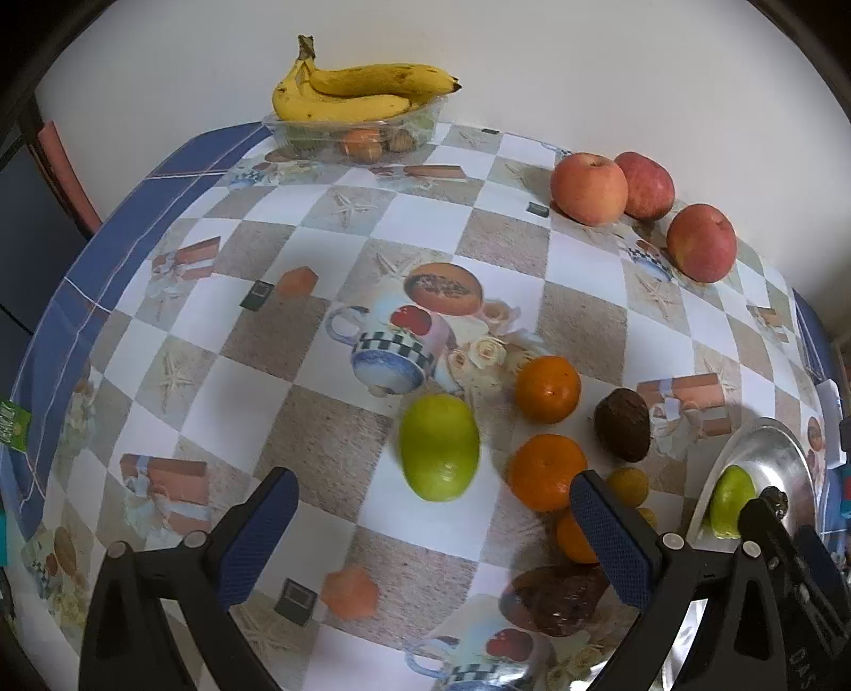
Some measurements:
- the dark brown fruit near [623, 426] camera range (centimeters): 15.3
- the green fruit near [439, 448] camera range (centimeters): 14.0
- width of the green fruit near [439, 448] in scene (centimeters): 3.8
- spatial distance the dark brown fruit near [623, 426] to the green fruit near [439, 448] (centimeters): 10.1
